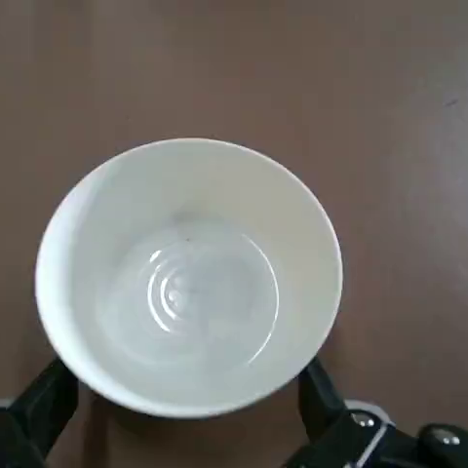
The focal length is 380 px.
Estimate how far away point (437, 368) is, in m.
0.177
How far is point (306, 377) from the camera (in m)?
0.126
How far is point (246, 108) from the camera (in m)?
0.251
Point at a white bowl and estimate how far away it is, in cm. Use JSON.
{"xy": [188, 278], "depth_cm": 18.5}
